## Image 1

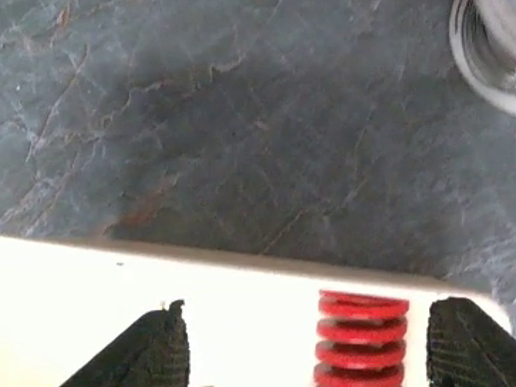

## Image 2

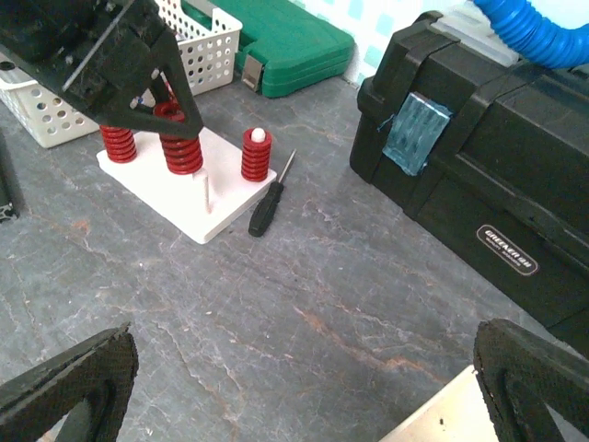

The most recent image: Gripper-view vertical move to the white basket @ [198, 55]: Up.
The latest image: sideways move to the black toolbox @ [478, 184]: 0.158 metres right.
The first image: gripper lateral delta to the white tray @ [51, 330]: 0.089 metres left.
